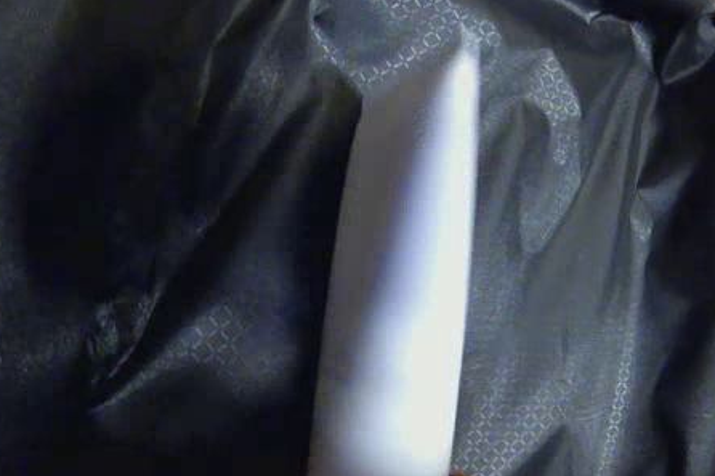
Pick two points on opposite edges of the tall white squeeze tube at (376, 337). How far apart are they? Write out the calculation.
True size ≈ 3.3 cm
Edges: (324, 331), (462, 348)
Size in pixels = √((462 - 324)² + (348 - 331)²) = 139 px
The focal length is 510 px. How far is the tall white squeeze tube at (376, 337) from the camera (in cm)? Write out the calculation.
Distance = focal length × true size / size in pixels = 510 × 3.3 / 139 = 12.1 cm
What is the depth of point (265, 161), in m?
0.13
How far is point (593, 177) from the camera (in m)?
0.17
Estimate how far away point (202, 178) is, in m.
0.12
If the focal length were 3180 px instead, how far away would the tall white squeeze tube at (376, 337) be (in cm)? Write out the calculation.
Distance = focal length × true size / size in pixels = 3180 × 3.3 / 139 = 75.5 cm
